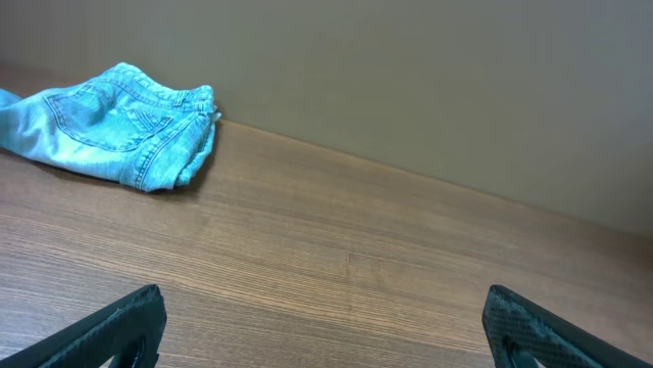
**How far back from the lens is the blue garment at <116, 128>? Report lengths in inches. Just the number.**
16.7

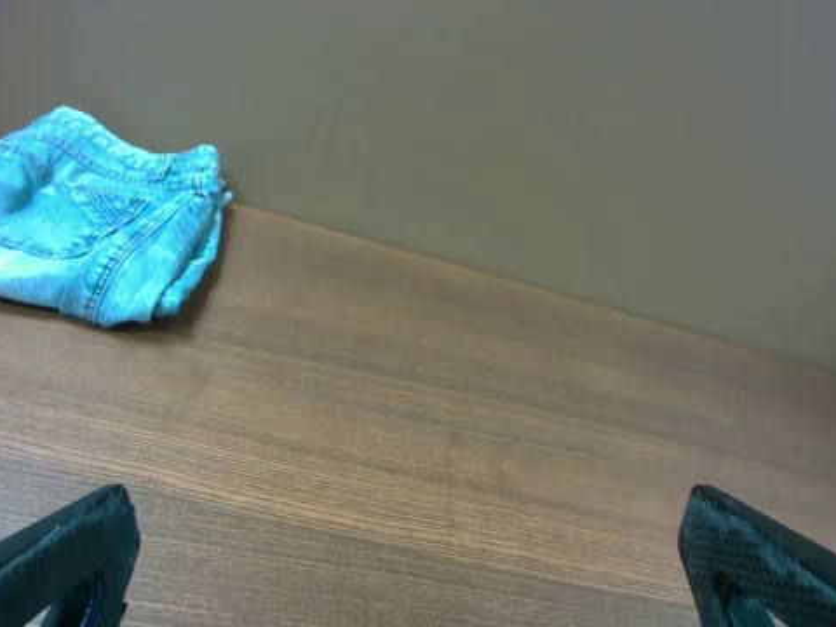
**How far back from the lens is the blue garment at <54, 218>? Report lengths in inches. Just the number.**
16.6

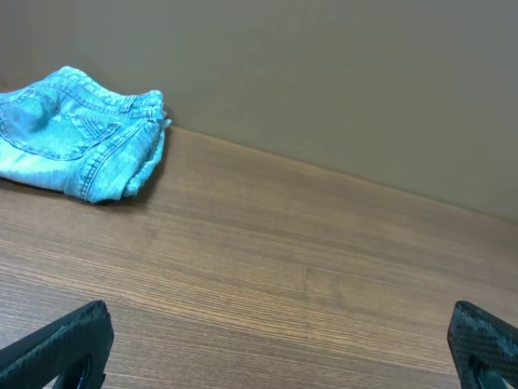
**How far back from the lens is the blue garment at <60, 135>? Report lengths in inches. Just the number.**
16.7

